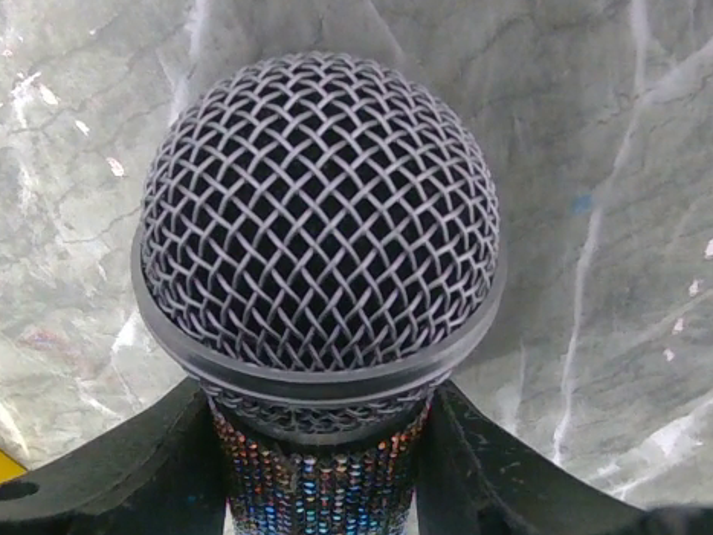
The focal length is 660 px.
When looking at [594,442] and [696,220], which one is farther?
[594,442]

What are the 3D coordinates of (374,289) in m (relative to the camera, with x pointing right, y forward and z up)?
(0.002, 0.081, -0.003)

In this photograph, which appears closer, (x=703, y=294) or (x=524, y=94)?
(x=524, y=94)

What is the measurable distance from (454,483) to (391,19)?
0.067 metres

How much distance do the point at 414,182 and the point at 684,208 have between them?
0.207 ft

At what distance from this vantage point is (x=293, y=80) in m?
0.087

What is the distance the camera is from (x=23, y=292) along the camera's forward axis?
0.141 meters

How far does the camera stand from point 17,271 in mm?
137

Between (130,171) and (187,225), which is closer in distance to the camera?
(187,225)

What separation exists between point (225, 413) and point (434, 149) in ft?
0.168

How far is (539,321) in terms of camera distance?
138 millimetres

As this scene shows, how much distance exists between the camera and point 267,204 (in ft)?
0.260

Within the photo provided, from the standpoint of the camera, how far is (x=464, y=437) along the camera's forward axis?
0.096 m

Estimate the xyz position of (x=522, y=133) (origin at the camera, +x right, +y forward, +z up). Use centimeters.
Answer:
(2.8, 11.0, 2.2)

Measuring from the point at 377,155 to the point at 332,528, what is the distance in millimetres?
71

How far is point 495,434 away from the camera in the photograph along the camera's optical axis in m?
0.097

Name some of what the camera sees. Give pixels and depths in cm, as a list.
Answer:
- silver microphone (322, 243): 7.9 cm

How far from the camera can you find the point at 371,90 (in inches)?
3.44
